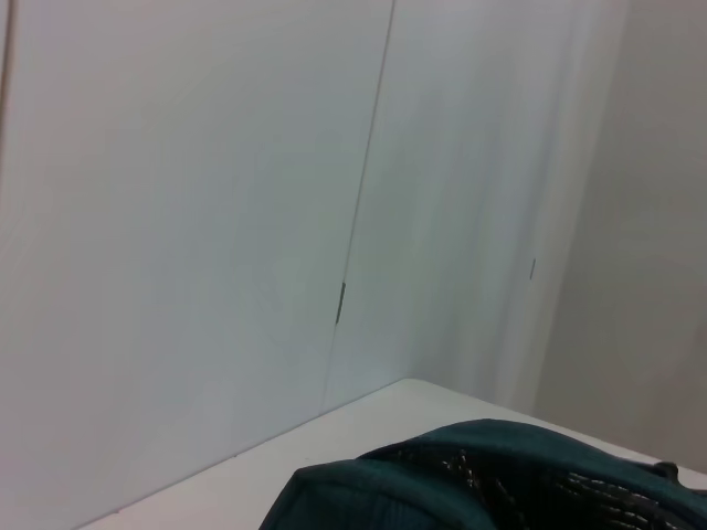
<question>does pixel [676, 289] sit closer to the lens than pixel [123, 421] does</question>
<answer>no</answer>
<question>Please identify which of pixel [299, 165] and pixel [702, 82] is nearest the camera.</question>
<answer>Pixel [299, 165] is in front.</answer>
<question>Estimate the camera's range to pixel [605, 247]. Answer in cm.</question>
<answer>Estimated at 147 cm.</answer>
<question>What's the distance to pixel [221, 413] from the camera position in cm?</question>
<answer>It's about 55 cm away.</answer>
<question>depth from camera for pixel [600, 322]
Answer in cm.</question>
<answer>Roughly 148 cm.</answer>
